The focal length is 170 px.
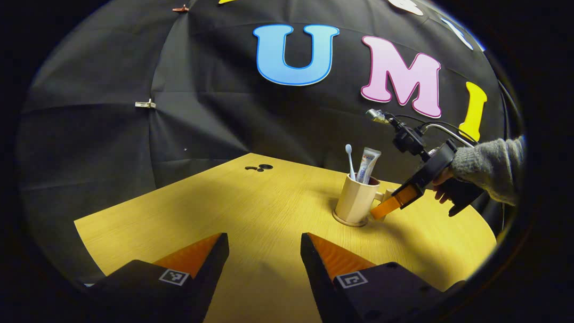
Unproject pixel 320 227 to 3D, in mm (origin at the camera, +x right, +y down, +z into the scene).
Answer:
(72, 154, 324)

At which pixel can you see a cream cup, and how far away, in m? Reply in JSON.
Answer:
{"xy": [354, 200], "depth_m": 0.339}

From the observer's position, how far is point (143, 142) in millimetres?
502

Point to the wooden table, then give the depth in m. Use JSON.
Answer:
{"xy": [258, 204], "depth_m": 0.381}

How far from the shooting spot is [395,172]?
2.008 feet

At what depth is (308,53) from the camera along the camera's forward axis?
0.502 m

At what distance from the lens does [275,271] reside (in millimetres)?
198

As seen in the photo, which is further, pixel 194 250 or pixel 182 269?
pixel 194 250

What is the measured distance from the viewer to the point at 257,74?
22.87 inches

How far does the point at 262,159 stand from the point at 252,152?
0.087 metres

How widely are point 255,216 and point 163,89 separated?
0.685 m

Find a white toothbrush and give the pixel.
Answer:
[349, 160]

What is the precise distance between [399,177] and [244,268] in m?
0.687

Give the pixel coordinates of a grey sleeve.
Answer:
[487, 164]

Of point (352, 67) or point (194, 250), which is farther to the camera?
point (352, 67)

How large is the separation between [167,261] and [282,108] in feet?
2.152

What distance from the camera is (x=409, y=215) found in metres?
0.391

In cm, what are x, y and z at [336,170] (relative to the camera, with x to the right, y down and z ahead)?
(22.0, 4.6, 73.2)

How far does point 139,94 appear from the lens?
434mm

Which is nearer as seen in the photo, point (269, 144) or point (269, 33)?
point (269, 33)

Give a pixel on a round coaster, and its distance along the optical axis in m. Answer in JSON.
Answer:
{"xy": [348, 224], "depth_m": 0.339}

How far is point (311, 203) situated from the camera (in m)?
0.428
